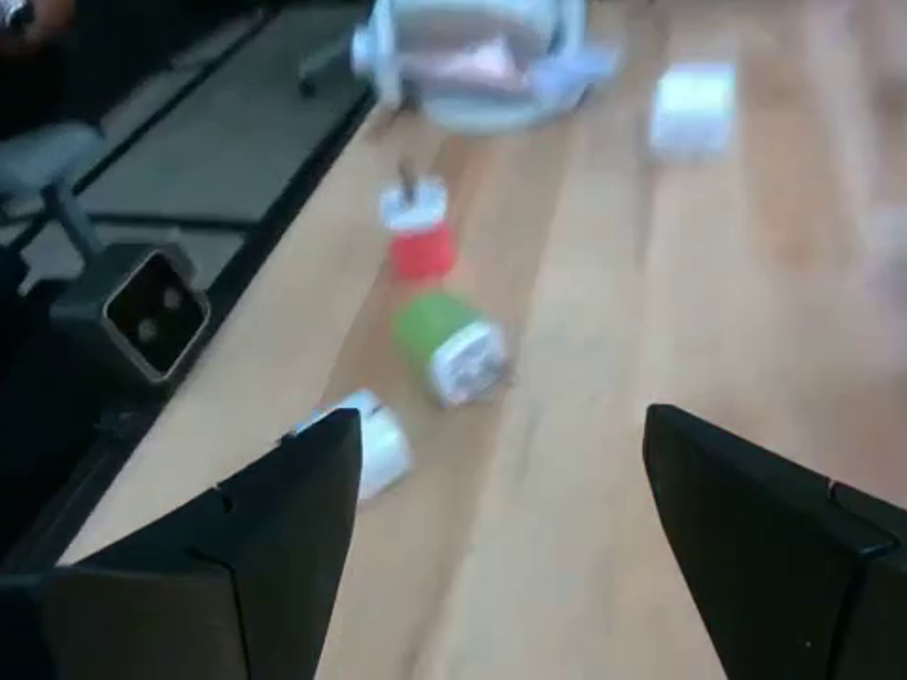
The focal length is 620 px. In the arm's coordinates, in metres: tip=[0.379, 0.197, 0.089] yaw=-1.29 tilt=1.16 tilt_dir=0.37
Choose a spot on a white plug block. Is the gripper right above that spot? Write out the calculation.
White plug block: pixel (692, 131)
Where the gripper would land: (562, 638)
Error right in the picture ≈ 0.095 m
Error up in the picture ≈ 0.235 m
Picture right, in the arm's axes = (cos(yaw), sin(yaw)) = (cos(-1.29), sin(-1.29)) = (0.277, -0.961)
Picture up, in the arm's axes = (-sin(yaw), cos(yaw)) = (0.961, 0.277)
Move = error right * picture right + error up * picture up = 0.095 * (0.277, -0.961) + 0.235 * (0.961, 0.277) = (0.252, -0.026) m
Target = tip + move = (0.379, 0.197) + (0.252, -0.026) = (0.631, 0.171) m
Distance to move = sqrt(0.252^2 + (-0.026)^2) = 0.253 m
Lined up (within 0.02 m)? 0.253 >= 0.02, so no
